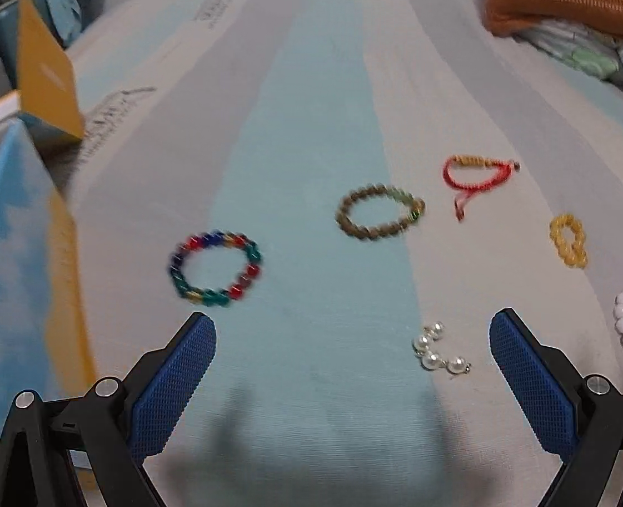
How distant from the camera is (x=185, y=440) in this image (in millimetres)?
166

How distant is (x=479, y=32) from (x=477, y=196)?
0.65 m

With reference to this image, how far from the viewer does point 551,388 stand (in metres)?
0.06

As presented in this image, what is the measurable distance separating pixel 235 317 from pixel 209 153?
0.603ft

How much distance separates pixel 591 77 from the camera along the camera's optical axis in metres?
0.52

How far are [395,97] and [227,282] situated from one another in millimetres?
315

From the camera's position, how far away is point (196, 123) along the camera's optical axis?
36.4 cm

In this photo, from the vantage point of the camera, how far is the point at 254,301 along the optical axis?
218 mm

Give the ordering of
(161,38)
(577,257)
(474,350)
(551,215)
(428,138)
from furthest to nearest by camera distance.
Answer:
(161,38) → (428,138) → (551,215) → (577,257) → (474,350)

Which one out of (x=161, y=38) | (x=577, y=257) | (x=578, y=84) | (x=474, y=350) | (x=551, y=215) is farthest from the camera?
(x=161, y=38)

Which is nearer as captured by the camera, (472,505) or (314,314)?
(472,505)

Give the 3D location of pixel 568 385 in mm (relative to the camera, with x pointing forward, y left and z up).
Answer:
(61, -60, -34)

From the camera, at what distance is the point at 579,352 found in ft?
0.57

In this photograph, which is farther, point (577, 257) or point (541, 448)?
point (577, 257)

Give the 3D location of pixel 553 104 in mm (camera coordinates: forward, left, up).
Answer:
(398, -375, 229)

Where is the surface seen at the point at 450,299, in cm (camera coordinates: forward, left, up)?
(21.0, -9.1, -3.1)

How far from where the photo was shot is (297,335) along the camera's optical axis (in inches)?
8.00

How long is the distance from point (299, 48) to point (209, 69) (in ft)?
0.52

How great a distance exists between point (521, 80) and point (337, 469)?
2.007ft

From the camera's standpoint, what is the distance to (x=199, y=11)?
705mm

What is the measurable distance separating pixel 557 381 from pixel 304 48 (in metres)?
0.59

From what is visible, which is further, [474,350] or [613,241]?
[613,241]

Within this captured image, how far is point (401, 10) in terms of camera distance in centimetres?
66.1
